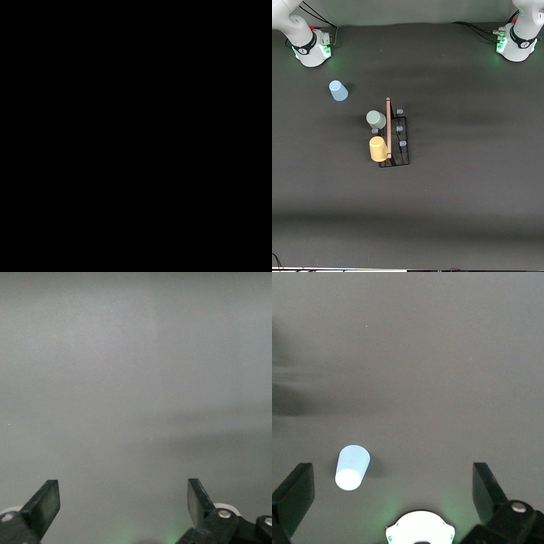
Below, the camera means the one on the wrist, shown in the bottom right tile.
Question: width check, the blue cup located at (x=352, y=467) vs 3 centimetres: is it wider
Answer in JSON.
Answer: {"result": true}

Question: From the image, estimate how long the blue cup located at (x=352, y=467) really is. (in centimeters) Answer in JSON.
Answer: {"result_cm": 10.5}

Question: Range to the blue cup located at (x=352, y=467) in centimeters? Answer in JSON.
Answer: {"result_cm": 59.6}

